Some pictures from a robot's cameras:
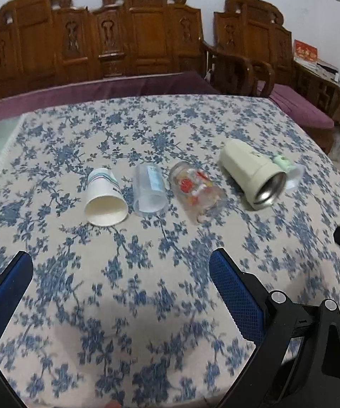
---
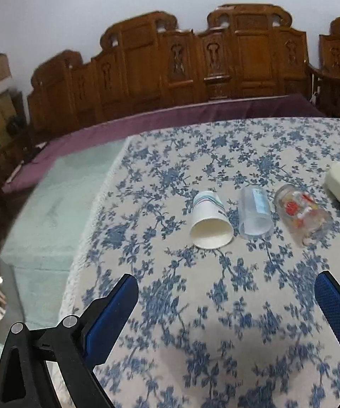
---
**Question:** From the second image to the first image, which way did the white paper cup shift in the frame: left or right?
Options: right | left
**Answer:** left

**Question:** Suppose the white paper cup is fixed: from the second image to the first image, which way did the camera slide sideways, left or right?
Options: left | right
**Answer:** right

